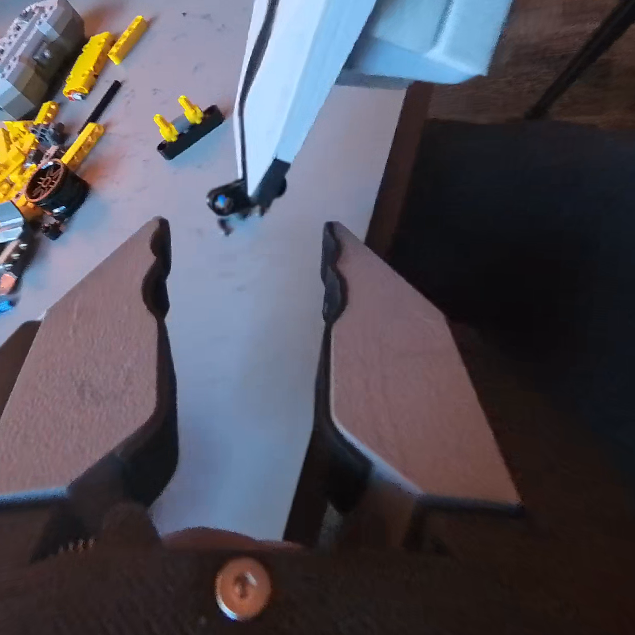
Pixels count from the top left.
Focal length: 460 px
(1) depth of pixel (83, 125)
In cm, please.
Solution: ~27.1 centimeters
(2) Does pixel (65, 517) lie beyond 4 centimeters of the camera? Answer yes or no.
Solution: yes
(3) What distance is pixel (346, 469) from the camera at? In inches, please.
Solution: ~2.9 inches
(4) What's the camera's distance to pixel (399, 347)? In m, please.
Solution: ~0.091 meters
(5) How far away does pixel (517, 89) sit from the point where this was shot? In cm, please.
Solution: ~95.6 centimeters
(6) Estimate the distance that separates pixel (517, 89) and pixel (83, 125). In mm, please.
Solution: ~943 millimeters
